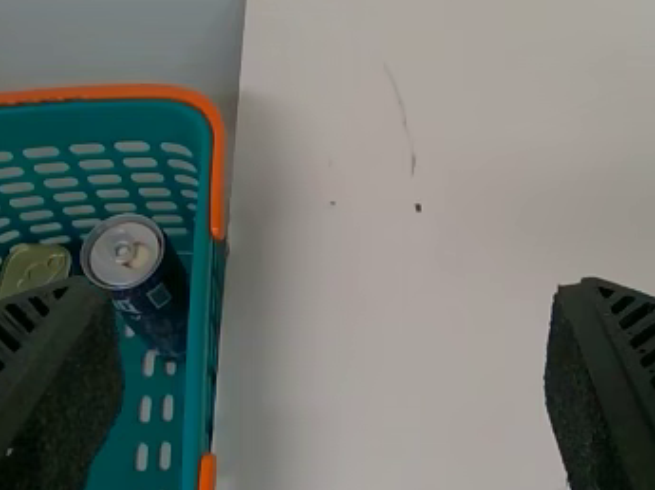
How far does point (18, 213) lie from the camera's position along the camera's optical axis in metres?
0.618

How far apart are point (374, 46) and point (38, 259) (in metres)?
0.323

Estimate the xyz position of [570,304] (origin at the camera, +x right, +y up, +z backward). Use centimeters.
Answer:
(3.7, -0.9, -10.9)

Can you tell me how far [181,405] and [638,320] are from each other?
1.717 feet

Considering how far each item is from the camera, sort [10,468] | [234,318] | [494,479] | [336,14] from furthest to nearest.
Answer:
[336,14] > [234,318] > [494,479] > [10,468]

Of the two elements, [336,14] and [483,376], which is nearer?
[483,376]

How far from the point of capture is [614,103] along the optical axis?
52.3 centimetres

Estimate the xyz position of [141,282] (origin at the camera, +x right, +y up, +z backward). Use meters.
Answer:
(-0.118, -0.024, -0.484)

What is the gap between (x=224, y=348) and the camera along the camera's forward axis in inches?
18.56

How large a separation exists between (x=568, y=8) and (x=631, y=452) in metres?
0.550

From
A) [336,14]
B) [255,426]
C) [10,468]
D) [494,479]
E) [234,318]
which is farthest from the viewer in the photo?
[336,14]

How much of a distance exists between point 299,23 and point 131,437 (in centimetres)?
34.1

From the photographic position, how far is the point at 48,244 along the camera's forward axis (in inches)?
25.59

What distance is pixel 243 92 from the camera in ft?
1.835

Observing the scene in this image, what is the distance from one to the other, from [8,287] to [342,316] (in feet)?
0.993

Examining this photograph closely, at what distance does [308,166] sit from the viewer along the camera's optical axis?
525 millimetres

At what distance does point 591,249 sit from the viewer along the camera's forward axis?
47.5 centimetres

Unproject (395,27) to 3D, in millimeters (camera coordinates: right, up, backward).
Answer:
(54, 170, -573)

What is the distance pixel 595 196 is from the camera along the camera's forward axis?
49.2 centimetres

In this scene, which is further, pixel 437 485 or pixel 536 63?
pixel 536 63

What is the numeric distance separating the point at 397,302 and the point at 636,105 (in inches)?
9.12

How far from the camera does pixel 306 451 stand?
0.438m

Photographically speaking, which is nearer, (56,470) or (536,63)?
(56,470)
